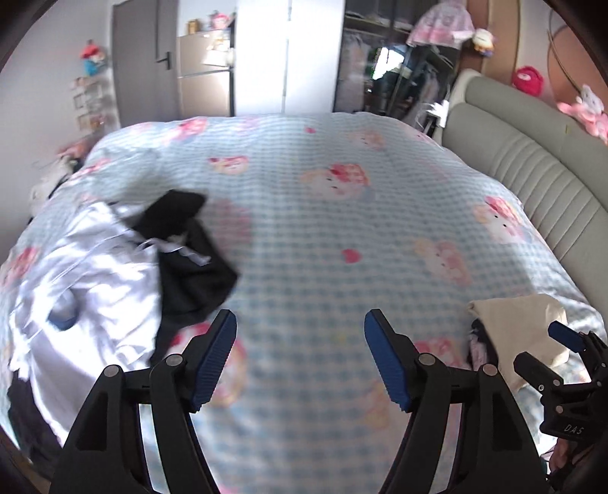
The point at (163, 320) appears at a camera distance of 27.2 centimeters.
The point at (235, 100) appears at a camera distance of 151.8 centimeters.
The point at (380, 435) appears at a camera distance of 21.9 centimeters.
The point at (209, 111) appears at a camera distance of 161.9 centimeters.
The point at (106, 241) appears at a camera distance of 27.1 centimeters.
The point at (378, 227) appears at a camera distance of 50.7 centimeters.
